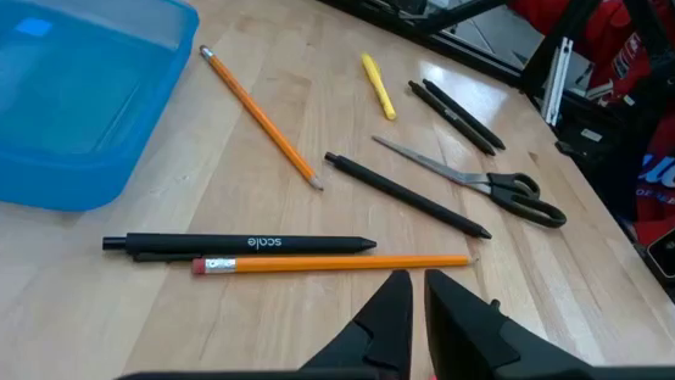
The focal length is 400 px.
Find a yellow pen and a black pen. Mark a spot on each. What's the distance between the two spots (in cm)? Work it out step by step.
Yellow pen: at (372, 70), depth ≈ 43.9 cm
Black pen: at (150, 246), depth ≈ 18.3 cm
Difference across the image ≈ 20.1 cm
Depth difference = 43.9 − 18.3 = 25.6 cm
Straight-line distance = √(difference across the image² + depth difference²) = √(20.1² + 25.6²) = 32.5 cm
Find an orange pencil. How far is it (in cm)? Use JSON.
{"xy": [210, 57], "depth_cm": 32.7}
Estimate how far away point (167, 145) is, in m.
0.242
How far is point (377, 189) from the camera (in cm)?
30.1
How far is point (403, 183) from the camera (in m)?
0.322
